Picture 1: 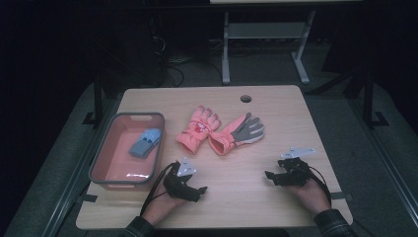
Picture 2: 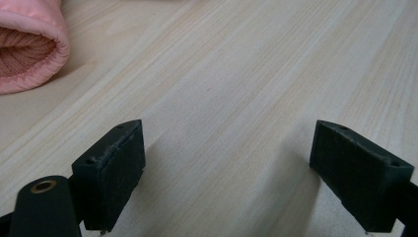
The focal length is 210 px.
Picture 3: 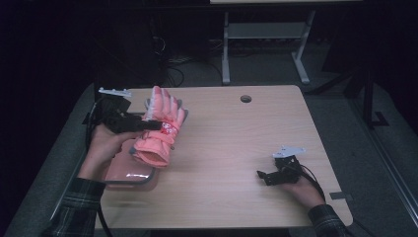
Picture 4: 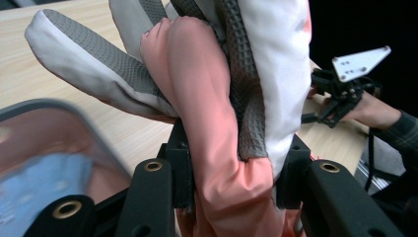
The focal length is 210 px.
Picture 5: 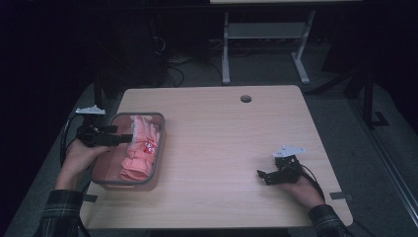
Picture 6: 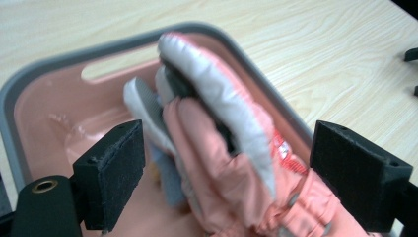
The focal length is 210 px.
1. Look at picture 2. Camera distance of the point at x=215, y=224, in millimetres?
I'd say 92 mm.
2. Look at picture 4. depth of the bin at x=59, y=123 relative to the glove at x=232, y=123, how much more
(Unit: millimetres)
The bin at x=59, y=123 sits 143 mm further back.
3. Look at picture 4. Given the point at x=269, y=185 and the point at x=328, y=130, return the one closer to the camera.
The point at x=269, y=185, I think.
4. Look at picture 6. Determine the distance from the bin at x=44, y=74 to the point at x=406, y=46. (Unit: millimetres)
621 mm
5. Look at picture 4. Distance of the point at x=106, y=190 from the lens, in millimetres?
Maybe 251 mm.
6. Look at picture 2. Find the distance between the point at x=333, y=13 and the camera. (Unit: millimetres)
151 mm.
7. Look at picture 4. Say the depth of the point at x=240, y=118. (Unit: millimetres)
Looks like 80 mm.
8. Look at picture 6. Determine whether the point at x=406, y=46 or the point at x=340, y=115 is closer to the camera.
Going with the point at x=340, y=115.
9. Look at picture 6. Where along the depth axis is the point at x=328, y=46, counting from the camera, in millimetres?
It's roughly 391 mm from the lens.
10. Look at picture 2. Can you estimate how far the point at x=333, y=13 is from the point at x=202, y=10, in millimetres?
That's roughly 93 mm.
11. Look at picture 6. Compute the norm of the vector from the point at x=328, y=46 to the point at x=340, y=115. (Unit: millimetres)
149 mm
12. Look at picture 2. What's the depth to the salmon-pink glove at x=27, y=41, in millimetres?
Around 101 mm.
